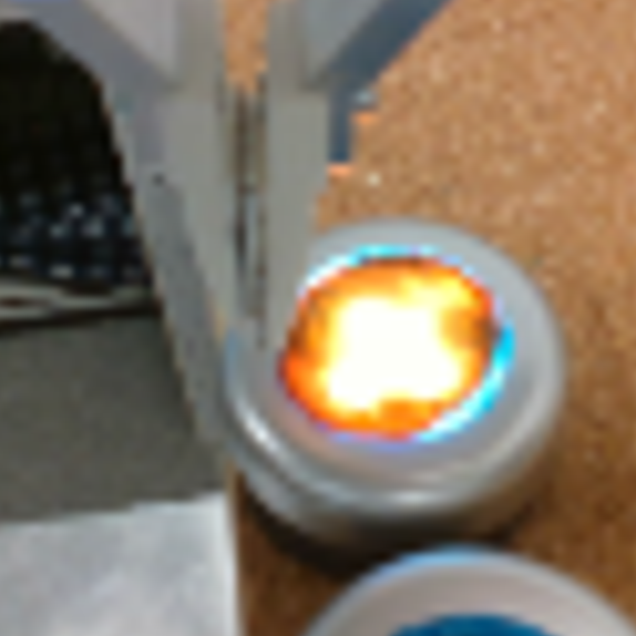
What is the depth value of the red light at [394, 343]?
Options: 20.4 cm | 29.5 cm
20.4 cm
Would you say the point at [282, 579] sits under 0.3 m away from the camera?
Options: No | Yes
Yes
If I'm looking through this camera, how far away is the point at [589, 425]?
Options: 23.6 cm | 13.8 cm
23.6 cm
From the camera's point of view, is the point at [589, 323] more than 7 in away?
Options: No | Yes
Yes
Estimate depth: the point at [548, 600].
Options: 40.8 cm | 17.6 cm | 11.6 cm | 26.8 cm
17.6 cm
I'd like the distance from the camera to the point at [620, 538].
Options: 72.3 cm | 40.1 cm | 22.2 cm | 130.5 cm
22.2 cm
